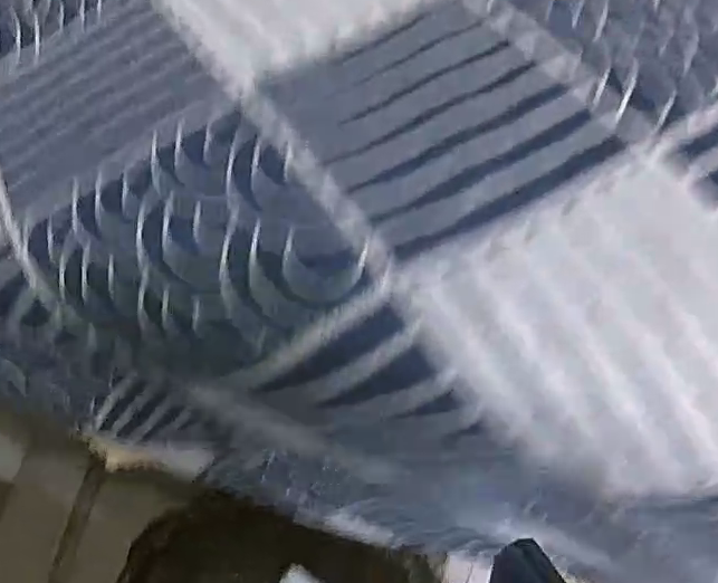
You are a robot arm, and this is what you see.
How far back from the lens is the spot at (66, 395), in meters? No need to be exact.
0.25 m
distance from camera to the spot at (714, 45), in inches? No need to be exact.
6 in
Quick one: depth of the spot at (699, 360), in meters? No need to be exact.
0.13 m
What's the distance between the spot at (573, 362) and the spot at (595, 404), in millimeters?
9 mm
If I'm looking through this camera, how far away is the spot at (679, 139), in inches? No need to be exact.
6 in
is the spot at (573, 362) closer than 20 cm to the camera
yes
